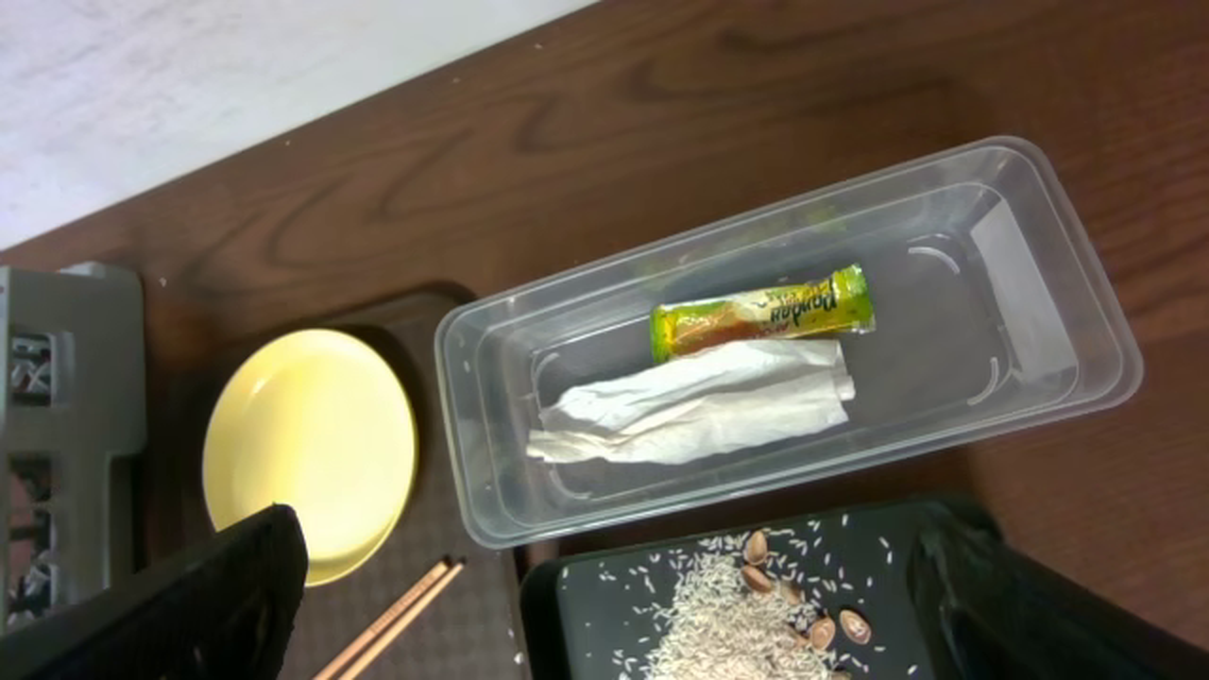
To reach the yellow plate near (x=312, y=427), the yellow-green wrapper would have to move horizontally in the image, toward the left.
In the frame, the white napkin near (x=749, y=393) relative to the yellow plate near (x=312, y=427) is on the right.
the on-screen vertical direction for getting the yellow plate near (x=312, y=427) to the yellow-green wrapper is up
